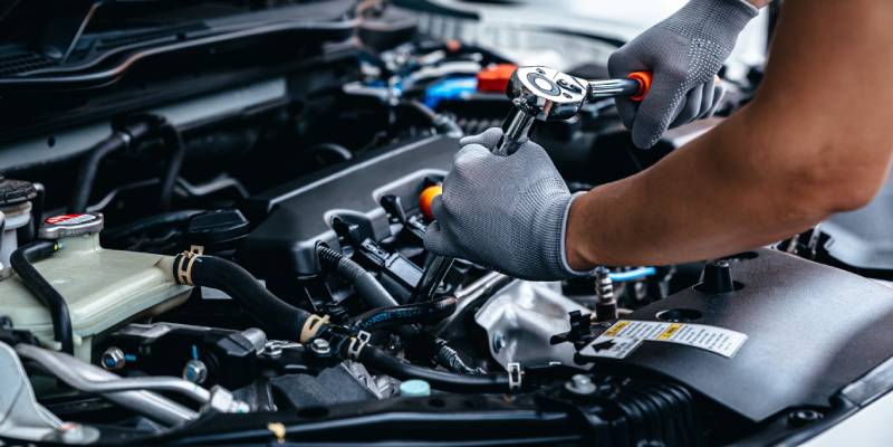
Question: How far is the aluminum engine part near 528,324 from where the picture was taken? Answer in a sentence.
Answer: The camera sees the aluminum engine part near 528,324 at a depth of 1.54 metres.

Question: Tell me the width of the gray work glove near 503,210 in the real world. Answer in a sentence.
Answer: A gripper closing on the gray work glove near 503,210 needs an opening of about 0.12 metres.

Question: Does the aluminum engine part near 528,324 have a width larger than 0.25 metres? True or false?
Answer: False.

